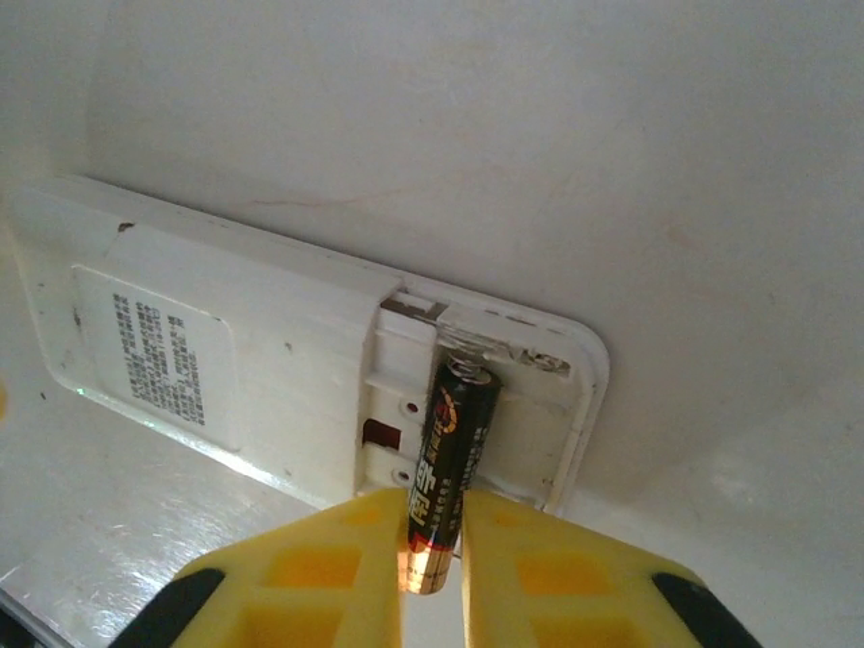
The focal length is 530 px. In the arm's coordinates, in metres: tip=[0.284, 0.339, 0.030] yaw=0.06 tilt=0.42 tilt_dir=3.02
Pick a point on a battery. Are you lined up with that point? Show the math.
Battery: at (452, 466)
Where the gripper would land: (437, 513)
Offset right in the image ≈ 0.004 m
Offset up in the image ≈ 0.013 m
Image right, in the arm's axes = (cos(yaw), sin(yaw)) = (cos(0.06), sin(0.06)) = (0.998, 0.060)
Image up, in the arm's axes = (-sin(yaw), cos(yaw)) = (-0.060, 0.998)
Move = offset right * image right + offset up * image up = 0.004 * (0.998, 0.060) + 0.013 * (-0.060, 0.998) = (0.003, 0.013) m
Target = tip + move = (0.284, 0.339) + (0.003, 0.013) = (0.287, 0.352) m
Distance to move = sqrt(0.003^2 + 0.013^2) = 0.013 m
Lined up (within 0.02 m)? 0.013 < 0.02, so yes
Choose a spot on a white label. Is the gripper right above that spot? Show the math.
White label: at (149, 358)
Where the gripper would land: (437, 513)
Offset right in the image ≈ -0.062 m
Offset up in the image ≈ 0.020 m
Image right, in the arm's axes = (cos(yaw), sin(yaw)) = (cos(0.06), sin(0.06)) = (0.998, 0.060)
Image up, in the arm's axes = (-sin(yaw), cos(yaw)) = (-0.060, 0.998)
Move = offset right * image right + offset up * image up = -0.062 * (0.998, 0.060) + 0.020 * (-0.060, 0.998) = (-0.063, 0.016) m
Target = tip + move = (0.284, 0.339) + (-0.063, 0.016) = (0.221, 0.355) m
Distance to move = sqrt((-0.063)^2 + 0.016^2) = 0.065 m
Lined up (within 0.02 m)? 0.065 >= 0.02, so no
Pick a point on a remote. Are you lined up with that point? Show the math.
Remote: at (290, 339)
Where the gripper would land: (437, 513)
Offset right in the image ≈ -0.026 m
Offset up in the image ≈ 0.030 m
Image right, in the arm's axes = (cos(yaw), sin(yaw)) = (cos(0.06), sin(0.06)) = (0.998, 0.060)
Image up, in the arm's axes = (-sin(yaw), cos(yaw)) = (-0.060, 0.998)
Move = offset right * image right + offset up * image up = -0.026 * (0.998, 0.060) + 0.030 * (-0.060, 0.998) = (-0.028, 0.028) m
Target = tip + move = (0.284, 0.339) + (-0.028, 0.028) = (0.256, 0.367) m
Distance to move = sqrt((-0.028)^2 + 0.028^2) = 0.040 m
Lined up (within 0.02 m)? 0.040 >= 0.02, so no
